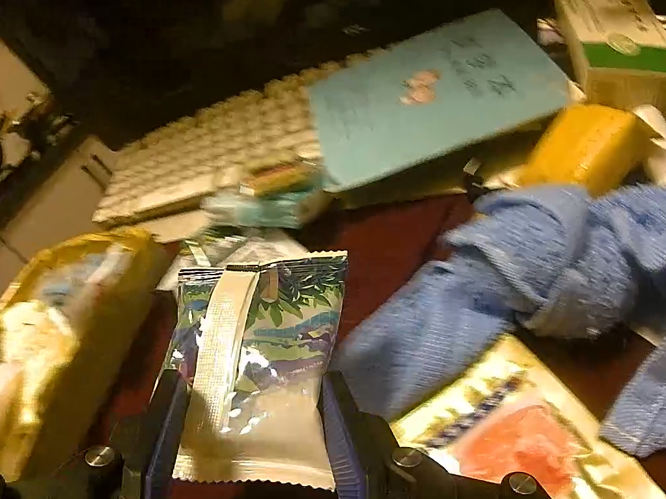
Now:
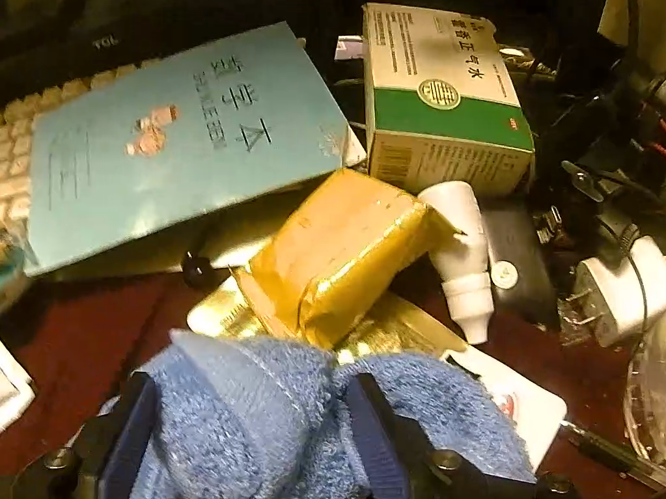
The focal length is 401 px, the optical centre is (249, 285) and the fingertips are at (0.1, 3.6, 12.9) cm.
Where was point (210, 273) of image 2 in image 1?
[484, 188]
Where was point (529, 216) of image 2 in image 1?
out of view
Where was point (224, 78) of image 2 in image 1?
[465, 49]
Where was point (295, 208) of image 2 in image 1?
[536, 141]
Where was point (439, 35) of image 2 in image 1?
[610, 4]
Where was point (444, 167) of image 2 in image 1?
[639, 96]
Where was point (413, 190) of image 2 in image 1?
[624, 109]
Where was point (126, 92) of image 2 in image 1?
[385, 64]
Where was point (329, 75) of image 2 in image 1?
[540, 50]
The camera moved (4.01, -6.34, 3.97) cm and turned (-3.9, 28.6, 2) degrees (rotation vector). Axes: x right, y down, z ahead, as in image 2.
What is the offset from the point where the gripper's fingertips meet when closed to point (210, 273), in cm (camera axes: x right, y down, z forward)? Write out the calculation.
In image 1: (484, 188)
Lens distortion: too large to triangulate
Depth by eye ≈ 18.1 cm
Right of the camera = (x − centre x) × depth ÷ focal length = (210 − 249) × 18.1 ÷ 401 = -1.8 cm
Down from the camera = (y − centre y) × depth ÷ focal length = (273 − 285) × 18.1 ÷ 401 = -0.5 cm
From the fingertips = (right, down, depth) − fingertips = (-1.8, -0.5, 18.1) − (0.1, 3.6, 12.9) = (-1.9, -4.1, 5.2) cm
Would the fingertips close on that exact spot? no
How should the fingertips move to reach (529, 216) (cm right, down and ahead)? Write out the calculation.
In image 1: out of view, so can't triangulate
Depth by eye ≈ 14.2 cm
Right of the camera ≈ 12.3 cm
Down from the camera ≈ -3.0 cm
From the fingertips = (right, down, depth) − fingertips = (12.3, -3.0, 14.2) − (0.1, 3.6, 12.9) = (12.2, -6.6, 1.3) cm
Would the fingertips close on that exact spot? no
